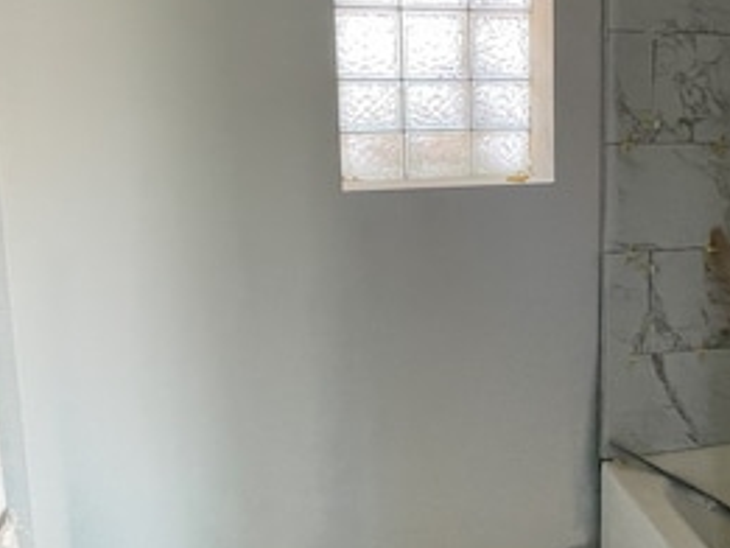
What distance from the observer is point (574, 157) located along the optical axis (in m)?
1.76

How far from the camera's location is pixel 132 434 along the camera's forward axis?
1903 millimetres

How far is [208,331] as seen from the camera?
1844mm

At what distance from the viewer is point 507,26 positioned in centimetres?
183

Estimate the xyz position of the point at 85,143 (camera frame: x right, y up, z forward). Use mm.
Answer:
(-588, 304, 1738)

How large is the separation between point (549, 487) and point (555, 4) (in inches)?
51.5

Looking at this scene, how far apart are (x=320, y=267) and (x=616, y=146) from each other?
0.82 meters

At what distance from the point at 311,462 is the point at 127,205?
77cm

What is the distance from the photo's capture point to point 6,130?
5.66 ft

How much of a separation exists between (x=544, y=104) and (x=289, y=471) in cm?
114

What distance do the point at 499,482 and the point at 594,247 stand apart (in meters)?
0.69

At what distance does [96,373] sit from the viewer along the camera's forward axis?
1.86 m

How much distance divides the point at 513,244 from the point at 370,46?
2.09ft

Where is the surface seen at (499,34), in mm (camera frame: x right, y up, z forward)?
(373, 657, 1840)

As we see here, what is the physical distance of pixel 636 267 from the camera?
1.82 m

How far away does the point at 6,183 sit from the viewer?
1746mm

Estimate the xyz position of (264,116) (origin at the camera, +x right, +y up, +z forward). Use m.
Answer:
(-0.21, 0.38, 1.72)

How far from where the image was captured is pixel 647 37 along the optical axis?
1.67m
